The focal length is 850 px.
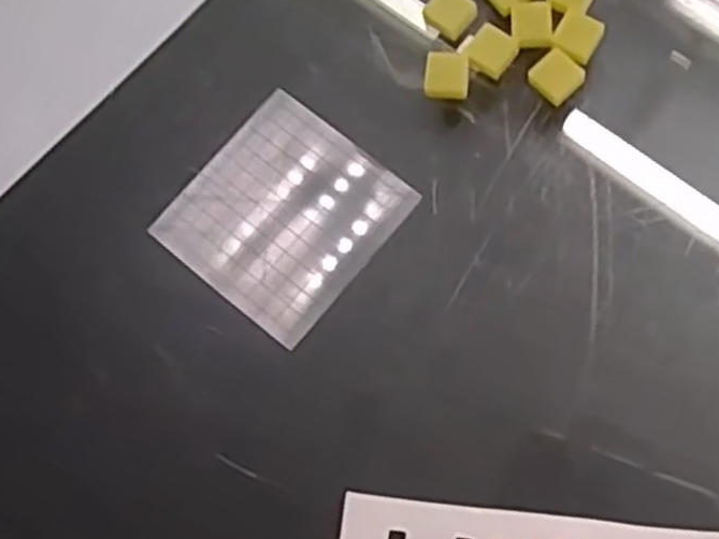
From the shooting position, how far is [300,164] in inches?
108.79

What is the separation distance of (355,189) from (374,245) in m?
0.186

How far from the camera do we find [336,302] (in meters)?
2.711

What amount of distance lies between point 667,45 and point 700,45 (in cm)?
3.8

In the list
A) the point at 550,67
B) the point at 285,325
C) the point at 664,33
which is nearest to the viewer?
the point at 550,67

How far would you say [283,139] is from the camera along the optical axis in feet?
9.216

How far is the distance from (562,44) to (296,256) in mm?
2533

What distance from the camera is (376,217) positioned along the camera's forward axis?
270.7cm

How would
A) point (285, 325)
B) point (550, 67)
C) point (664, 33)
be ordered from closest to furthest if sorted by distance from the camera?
point (550, 67) → point (664, 33) → point (285, 325)

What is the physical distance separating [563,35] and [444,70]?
0.103ft

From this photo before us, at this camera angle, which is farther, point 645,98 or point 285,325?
point 285,325

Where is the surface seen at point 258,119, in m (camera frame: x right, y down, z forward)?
(-0.316, -0.486, 2.822)

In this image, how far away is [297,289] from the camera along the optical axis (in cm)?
270.2

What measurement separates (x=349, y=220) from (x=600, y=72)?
175.6 centimetres

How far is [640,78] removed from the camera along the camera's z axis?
3.148 ft

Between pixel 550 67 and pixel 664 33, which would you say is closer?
pixel 550 67

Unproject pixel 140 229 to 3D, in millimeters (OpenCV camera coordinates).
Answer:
(-649, -129, 2753)

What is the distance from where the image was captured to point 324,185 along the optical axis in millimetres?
2723

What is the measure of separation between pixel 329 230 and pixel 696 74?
1.825 m

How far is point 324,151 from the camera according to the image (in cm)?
277.3

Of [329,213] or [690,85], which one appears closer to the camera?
[690,85]

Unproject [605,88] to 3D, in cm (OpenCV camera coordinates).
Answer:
(29.1, -21.7, 97.3)

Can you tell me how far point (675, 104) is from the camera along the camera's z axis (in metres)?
0.967
